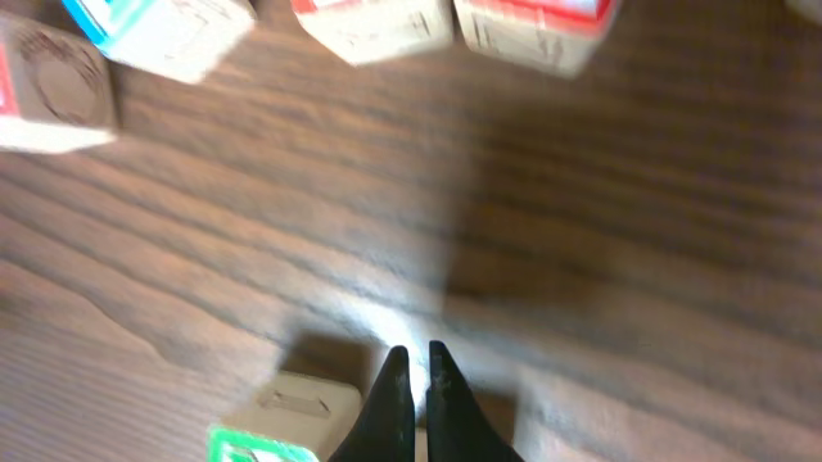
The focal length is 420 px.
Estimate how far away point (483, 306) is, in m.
0.114
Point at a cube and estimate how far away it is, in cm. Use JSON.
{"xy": [383, 30], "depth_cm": 9.6}
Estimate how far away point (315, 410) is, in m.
0.111
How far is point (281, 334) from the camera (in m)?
0.129
